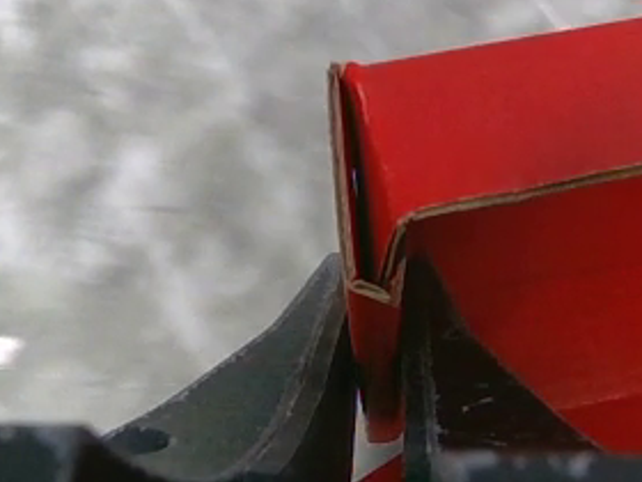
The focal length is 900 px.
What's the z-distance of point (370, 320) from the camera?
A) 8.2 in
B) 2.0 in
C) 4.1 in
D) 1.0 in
C
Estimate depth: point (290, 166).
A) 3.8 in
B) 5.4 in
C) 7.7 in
C
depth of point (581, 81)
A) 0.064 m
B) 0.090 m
B
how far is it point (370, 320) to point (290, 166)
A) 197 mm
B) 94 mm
B
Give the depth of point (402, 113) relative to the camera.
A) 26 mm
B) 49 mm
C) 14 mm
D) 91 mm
D
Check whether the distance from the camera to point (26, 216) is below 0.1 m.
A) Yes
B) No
B
